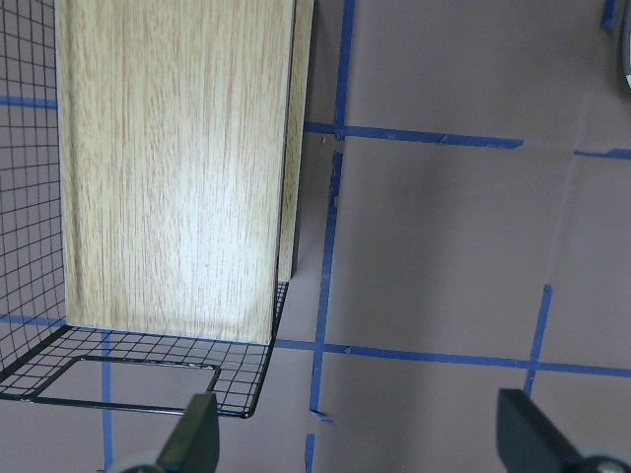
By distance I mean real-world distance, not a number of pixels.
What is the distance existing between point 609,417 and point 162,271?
52.4 centimetres

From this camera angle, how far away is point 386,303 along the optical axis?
1.638 feet

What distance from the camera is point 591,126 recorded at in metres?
0.454

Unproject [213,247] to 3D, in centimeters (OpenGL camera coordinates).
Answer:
(-8.0, -0.9, -34.2)

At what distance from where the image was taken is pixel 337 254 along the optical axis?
19.21 inches

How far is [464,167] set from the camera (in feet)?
1.525

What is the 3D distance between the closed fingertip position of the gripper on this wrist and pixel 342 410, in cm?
39.7

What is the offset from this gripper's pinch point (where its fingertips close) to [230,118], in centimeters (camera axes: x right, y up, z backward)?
(-7.4, 14.0, -15.8)

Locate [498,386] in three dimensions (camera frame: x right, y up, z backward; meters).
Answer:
(0.203, -0.172, -0.519)

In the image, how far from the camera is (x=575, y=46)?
1.434ft

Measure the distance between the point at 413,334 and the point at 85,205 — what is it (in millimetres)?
351

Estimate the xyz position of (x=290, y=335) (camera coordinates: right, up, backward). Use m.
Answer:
(-0.033, -0.112, -0.510)

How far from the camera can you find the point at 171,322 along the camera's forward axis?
1.171ft

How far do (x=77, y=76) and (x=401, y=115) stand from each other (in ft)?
0.939

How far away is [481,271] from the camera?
489mm

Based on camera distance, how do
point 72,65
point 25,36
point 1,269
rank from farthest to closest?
point 1,269
point 25,36
point 72,65

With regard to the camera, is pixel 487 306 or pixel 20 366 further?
pixel 487 306

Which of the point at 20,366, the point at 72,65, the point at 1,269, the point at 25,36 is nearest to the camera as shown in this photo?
the point at 72,65

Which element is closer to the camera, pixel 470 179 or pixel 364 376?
pixel 470 179

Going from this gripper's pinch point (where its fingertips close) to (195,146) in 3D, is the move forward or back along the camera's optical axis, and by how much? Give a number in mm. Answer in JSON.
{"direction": "forward", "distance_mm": 154}

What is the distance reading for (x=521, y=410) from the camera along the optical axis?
12.9cm

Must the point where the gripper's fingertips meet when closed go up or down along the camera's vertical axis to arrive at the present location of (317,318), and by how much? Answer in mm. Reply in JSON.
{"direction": "down", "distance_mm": 34}

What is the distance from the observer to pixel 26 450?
55.0 cm

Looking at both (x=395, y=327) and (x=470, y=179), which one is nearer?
(x=470, y=179)

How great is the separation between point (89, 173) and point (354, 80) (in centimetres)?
25.6

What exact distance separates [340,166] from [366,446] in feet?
1.088

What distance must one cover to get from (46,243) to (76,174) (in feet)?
0.681
